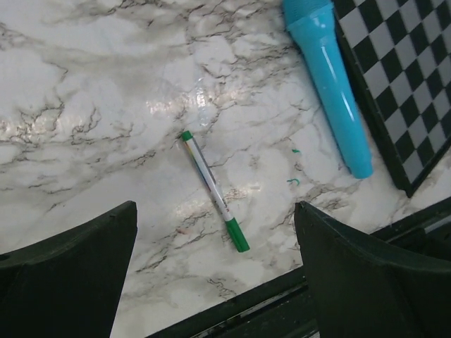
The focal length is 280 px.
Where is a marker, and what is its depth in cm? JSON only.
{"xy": [235, 234], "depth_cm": 28.9}
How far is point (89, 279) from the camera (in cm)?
9.6
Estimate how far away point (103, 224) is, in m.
0.106
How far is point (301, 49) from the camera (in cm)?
32.1
